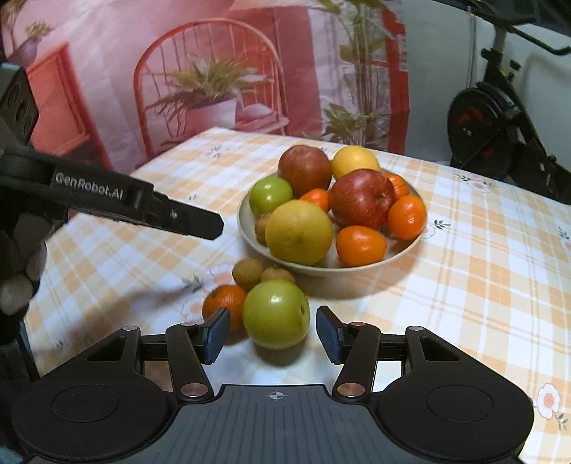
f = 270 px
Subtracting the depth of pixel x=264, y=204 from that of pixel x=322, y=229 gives -6.3 centimeters.
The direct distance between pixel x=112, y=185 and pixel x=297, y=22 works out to 75.8 centimeters.
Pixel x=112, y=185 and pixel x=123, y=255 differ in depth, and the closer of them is pixel x=112, y=185.
